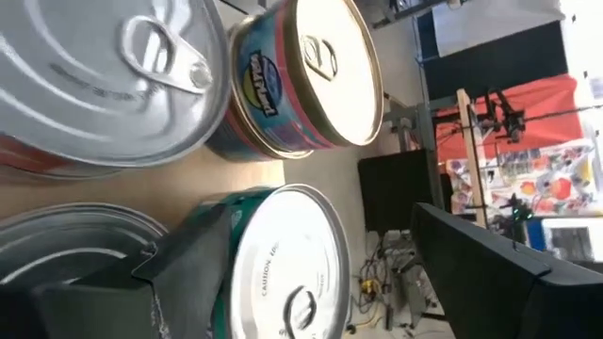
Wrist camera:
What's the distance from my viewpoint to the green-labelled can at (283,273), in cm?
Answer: I'd estimate 17.1cm.
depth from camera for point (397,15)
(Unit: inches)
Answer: Approximately 129.0in.
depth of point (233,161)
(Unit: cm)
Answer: It's about 19.2cm away.
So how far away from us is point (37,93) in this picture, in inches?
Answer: Maybe 2.7in.
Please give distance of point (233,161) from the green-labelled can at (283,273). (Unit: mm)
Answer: 74mm
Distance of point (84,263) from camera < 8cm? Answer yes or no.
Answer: No.
